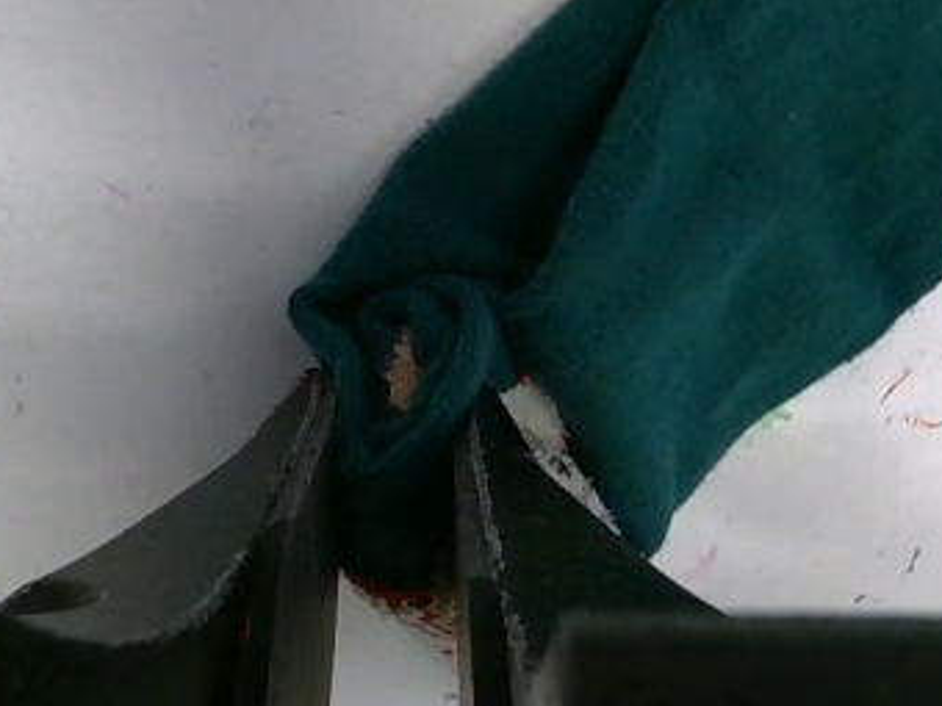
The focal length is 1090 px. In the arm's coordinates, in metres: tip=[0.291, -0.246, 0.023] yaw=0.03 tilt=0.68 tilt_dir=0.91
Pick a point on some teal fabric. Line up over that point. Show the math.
Teal fabric: at (768, 125)
Spot straight below the gripper: (404, 398)
Gap right in the picture: about 0.064 m
Gap up in the picture: about 0.030 m
Picture right, in the arm's axes = (cos(yaw), sin(yaw)) = (cos(0.03), sin(0.03)) = (1.000, 0.030)
Picture up, in the arm's axes = (-sin(yaw), cos(yaw)) = (-0.030, 1.000)
Move = gap right * picture right + gap up * picture up = 0.064 * (1.000, 0.030) + 0.030 * (-0.030, 1.000) = (0.063, 0.032) m
Target = tip + move = (0.291, -0.246) + (0.063, 0.032) = (0.354, -0.214) m
Distance to move = sqrt(0.063^2 + 0.032^2) = 0.071 m
Lined up before the move (within 0.02 m)? 0.071 >= 0.02, so no
